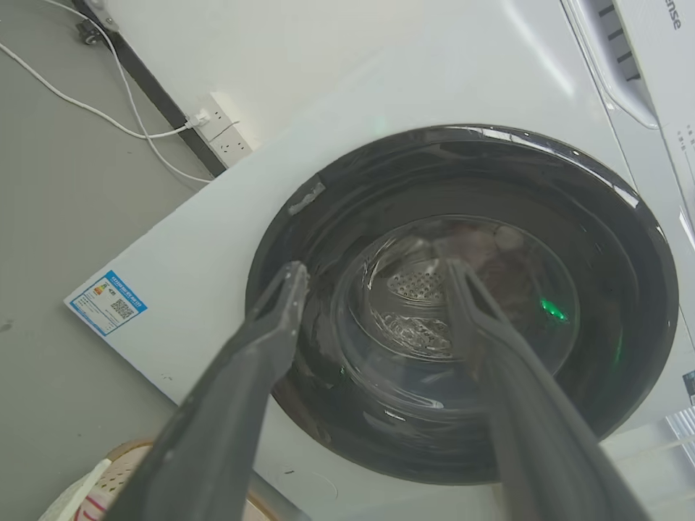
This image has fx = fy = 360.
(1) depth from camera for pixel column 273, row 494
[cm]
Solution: 67.7
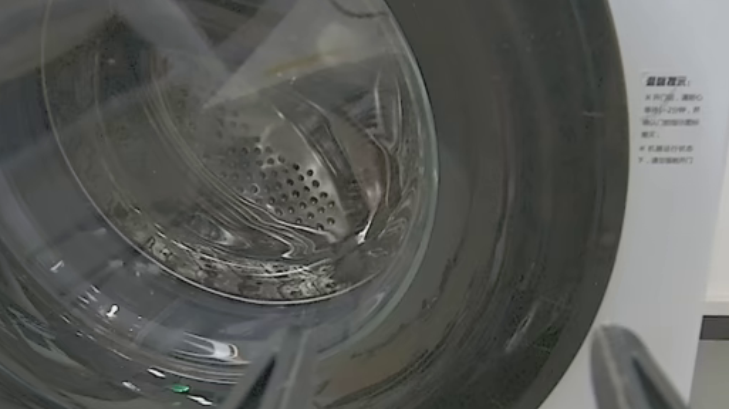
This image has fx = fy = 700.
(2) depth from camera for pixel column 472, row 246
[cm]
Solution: 38.3
